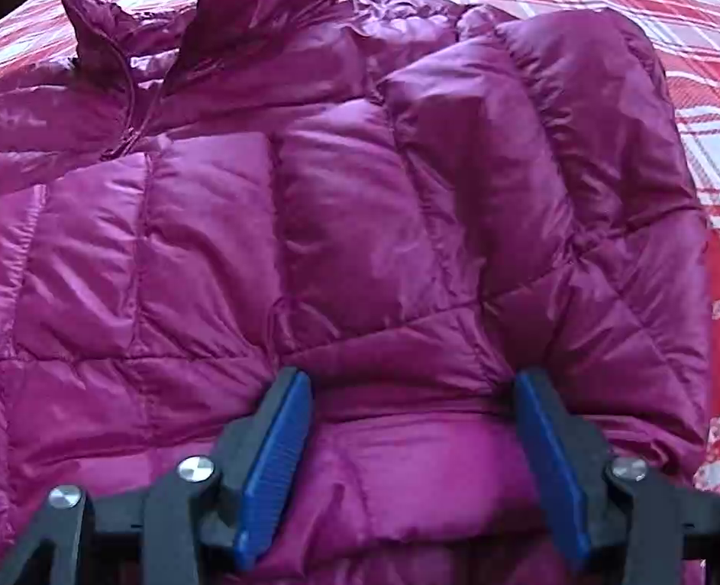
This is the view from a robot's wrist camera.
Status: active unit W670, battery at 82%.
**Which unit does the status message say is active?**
The active unit is W670.

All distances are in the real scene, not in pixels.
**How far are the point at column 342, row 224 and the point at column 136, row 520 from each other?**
The estimated distance from the point at column 136, row 520 to the point at column 342, row 224 is 9.2 centimeters.

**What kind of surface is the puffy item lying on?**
A red and white plaid cloth

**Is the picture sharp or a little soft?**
A little soft

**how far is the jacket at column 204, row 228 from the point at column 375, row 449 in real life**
The Euclidean distance from the point at column 375, row 449 to the jacket at column 204, row 228 measures 8.1 centimeters.

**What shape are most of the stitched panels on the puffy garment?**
Roughly rectangular

